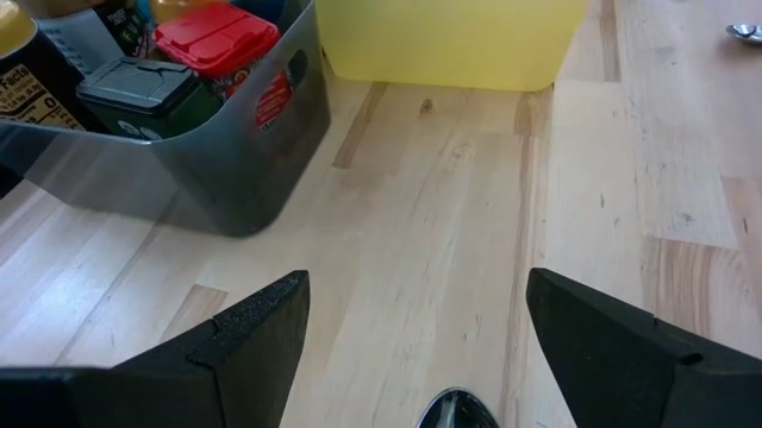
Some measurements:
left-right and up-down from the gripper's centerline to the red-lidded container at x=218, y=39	3.6 in left and 2.9 in up.
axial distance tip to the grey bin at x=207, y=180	3.1 in.
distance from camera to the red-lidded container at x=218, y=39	7.4 in.
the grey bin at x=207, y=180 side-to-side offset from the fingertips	3.7 in left.
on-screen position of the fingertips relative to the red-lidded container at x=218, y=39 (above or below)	Below.
